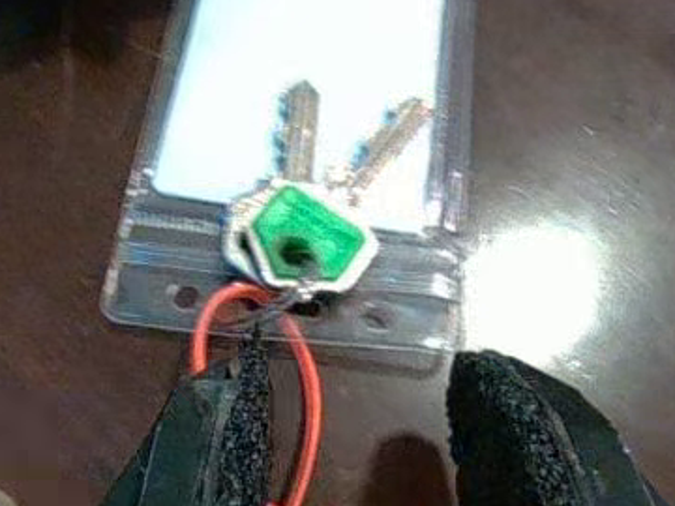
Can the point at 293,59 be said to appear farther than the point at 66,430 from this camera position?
Yes

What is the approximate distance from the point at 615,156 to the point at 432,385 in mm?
67

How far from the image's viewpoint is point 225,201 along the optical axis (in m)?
0.144

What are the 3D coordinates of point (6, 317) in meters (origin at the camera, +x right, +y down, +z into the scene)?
(-0.060, 0.012, 0.132)

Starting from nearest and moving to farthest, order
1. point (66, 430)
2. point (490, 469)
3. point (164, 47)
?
1. point (490, 469)
2. point (66, 430)
3. point (164, 47)

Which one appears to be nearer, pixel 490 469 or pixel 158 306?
pixel 490 469

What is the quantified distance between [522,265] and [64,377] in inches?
3.44

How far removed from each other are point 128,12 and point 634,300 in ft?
0.394

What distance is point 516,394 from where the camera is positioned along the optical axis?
9.1 cm

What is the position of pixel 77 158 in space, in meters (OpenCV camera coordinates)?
(-0.051, -0.019, 0.147)

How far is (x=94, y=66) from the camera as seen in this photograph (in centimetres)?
15.7

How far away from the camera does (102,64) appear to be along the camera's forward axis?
6.19 inches

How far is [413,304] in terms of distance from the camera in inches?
5.50

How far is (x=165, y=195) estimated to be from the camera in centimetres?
14.4

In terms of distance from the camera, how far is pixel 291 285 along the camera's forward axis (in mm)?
130

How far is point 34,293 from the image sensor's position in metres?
0.135

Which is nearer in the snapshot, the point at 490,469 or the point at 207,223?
the point at 490,469

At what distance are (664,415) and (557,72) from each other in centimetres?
7.7

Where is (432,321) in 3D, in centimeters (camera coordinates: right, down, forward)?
(1.7, 1.3, 13.9)

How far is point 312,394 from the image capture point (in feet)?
0.422

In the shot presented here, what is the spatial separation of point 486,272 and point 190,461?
0.083m

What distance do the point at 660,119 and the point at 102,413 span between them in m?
0.131

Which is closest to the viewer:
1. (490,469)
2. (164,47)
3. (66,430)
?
(490,469)
